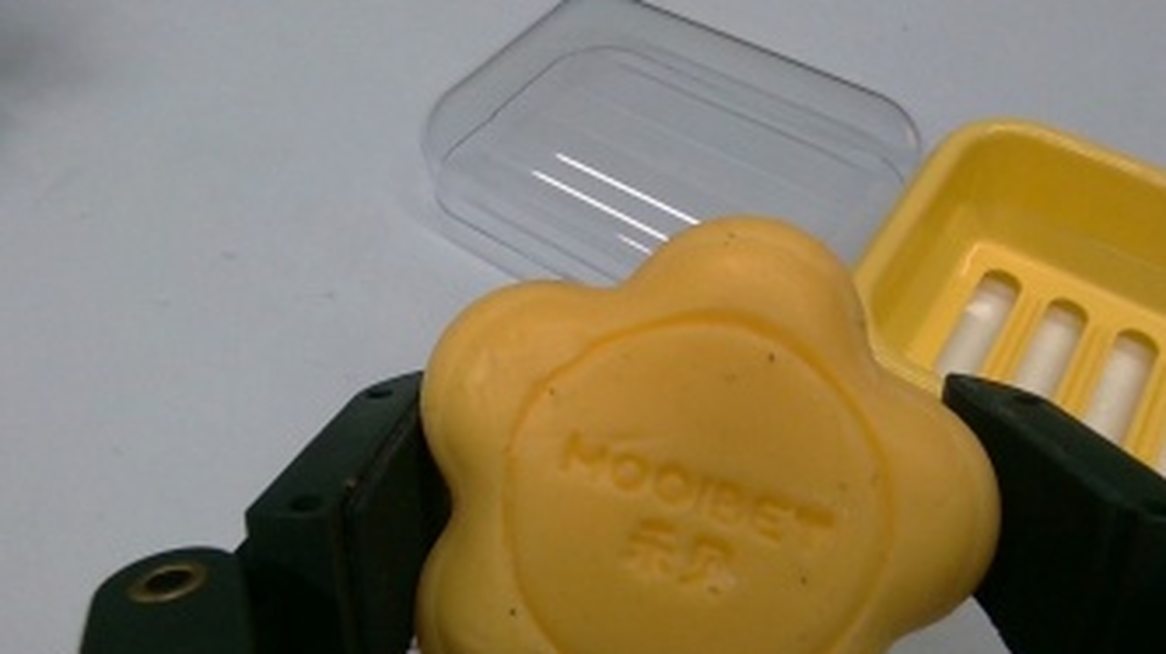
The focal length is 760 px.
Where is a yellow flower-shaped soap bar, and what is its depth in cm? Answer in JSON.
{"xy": [726, 494], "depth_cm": 6.9}
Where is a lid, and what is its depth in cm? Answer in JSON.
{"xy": [635, 127], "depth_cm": 24.6}
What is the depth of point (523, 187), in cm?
23.2
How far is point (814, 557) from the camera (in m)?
0.068
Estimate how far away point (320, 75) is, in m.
0.263
